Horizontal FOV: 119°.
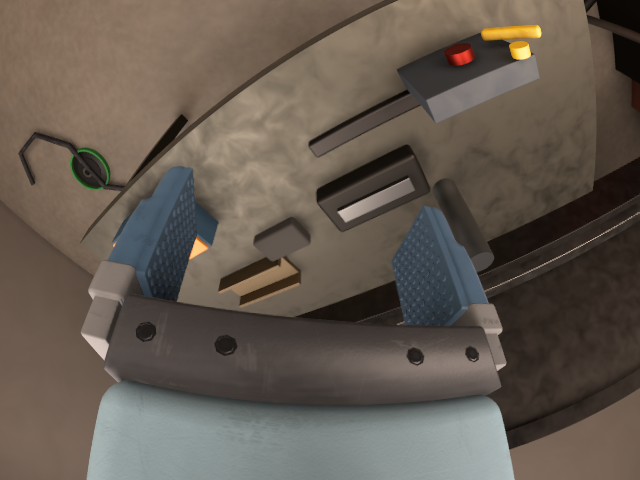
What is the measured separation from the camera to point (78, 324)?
1.912 metres

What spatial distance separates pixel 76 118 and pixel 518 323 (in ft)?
7.361

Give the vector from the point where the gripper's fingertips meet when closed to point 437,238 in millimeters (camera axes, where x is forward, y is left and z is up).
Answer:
(-19, -52, -8)

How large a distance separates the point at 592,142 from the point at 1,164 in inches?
122.50

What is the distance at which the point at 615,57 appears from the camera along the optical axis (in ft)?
3.128

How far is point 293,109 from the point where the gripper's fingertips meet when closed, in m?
0.449

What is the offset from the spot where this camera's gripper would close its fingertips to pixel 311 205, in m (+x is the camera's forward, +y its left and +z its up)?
(0.550, 0.012, 0.068)

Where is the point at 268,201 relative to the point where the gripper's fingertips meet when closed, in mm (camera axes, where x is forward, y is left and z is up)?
(537, 107, 76)

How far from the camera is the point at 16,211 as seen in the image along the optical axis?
1626 millimetres

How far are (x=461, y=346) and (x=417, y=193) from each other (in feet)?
1.859

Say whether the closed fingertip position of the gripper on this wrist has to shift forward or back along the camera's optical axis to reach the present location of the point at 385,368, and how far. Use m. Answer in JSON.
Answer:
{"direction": "back", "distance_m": 0.068}

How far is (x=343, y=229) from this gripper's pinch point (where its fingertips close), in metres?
0.540

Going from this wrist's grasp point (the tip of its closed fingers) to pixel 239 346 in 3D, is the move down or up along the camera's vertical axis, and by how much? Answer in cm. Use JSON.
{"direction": "down", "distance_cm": 3.1}

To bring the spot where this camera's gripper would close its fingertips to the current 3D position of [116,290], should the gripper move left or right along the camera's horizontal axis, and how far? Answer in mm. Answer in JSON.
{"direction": "left", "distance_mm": 45}

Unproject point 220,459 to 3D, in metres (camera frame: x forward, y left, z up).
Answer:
(0.042, 0.017, -0.038)

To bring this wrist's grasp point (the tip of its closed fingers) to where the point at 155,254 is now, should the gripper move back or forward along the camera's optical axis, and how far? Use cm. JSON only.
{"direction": "back", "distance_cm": 5.0}

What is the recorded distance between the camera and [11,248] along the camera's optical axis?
1544 millimetres

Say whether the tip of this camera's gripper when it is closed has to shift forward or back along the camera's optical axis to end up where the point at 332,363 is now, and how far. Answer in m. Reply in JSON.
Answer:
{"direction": "back", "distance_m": 0.069}

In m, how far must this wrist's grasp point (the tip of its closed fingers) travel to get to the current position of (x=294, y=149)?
0.478

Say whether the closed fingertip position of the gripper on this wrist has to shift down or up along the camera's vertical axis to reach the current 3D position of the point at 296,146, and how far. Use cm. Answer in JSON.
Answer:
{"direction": "up", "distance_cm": 17.1}
